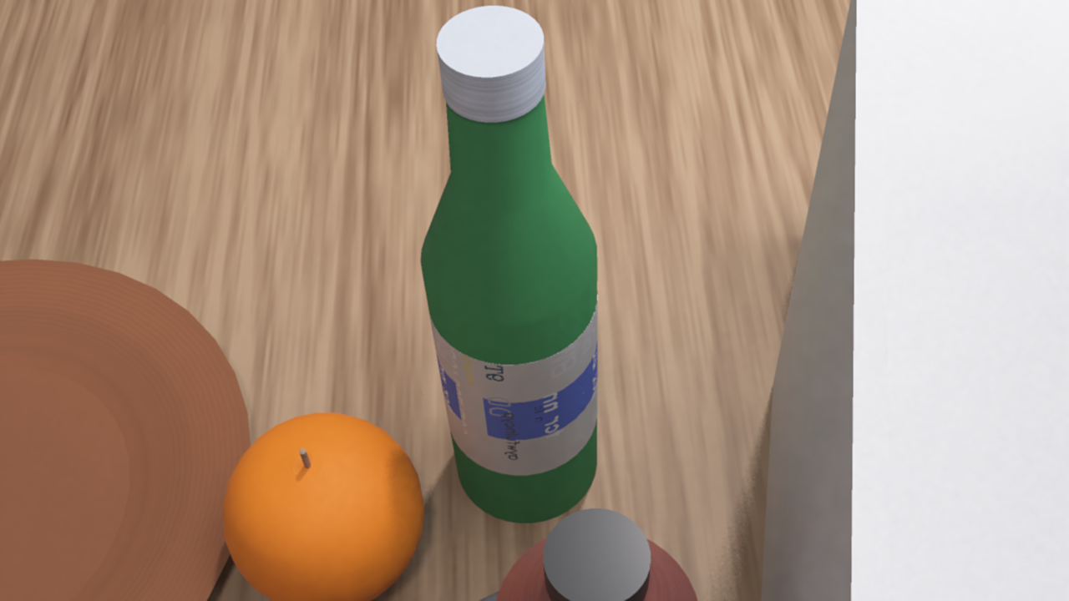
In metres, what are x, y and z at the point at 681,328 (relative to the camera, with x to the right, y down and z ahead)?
(0.067, 0.013, 0.568)

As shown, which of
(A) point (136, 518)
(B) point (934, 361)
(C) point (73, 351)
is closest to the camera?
(B) point (934, 361)

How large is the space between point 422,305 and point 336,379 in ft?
0.18

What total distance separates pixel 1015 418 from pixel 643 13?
471 millimetres

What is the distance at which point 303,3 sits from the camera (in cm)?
72.1

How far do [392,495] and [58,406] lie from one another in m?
0.19

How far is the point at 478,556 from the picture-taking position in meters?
0.50

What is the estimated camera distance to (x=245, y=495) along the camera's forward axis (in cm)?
45.2

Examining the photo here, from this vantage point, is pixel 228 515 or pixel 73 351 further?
pixel 73 351

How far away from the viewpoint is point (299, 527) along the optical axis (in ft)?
1.45

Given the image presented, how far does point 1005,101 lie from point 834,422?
0.10m

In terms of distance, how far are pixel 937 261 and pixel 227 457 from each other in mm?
324

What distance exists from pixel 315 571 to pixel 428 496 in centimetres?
8.5

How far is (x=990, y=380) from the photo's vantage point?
28.1 centimetres

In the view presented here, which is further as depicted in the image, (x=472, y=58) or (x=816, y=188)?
(x=816, y=188)

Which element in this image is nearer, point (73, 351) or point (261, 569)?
point (261, 569)

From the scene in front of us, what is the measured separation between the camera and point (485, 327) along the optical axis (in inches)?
15.93

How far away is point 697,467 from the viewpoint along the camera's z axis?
0.52 meters

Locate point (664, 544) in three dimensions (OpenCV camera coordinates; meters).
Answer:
(0.053, 0.099, 0.503)

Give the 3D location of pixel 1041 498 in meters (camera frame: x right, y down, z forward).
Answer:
(0.107, 0.042, 0.262)

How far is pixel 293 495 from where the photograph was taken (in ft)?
1.46

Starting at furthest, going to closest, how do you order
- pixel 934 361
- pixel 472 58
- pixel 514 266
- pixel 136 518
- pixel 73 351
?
pixel 73 351
pixel 136 518
pixel 514 266
pixel 472 58
pixel 934 361

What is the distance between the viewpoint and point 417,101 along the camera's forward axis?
0.67 m
